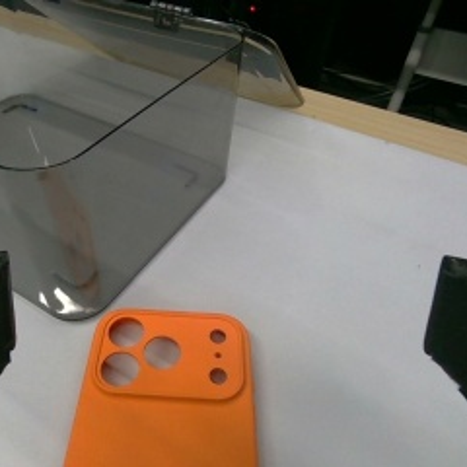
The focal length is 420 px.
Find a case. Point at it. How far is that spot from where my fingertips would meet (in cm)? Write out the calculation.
Where the fingertips would meet: at (209, 258), depth ≈ 11.2 cm
Case: at (170, 388), depth ≈ 17.9 cm
Ahead = object depth − fingertip depth = 17.9 − 11.2 = 6.7 cm
Right of the fingertips ≈ -1.1 cm
Down from the fingertips ≈ 5.9 cm
Straight-line distance = √(ahead² + right² + down²) = √(6.7² + (-1.1)² + 5.9²) = 9.0 cm
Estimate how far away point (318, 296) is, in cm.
23.1
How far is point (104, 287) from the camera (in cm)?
21.3
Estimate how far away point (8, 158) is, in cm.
31.7
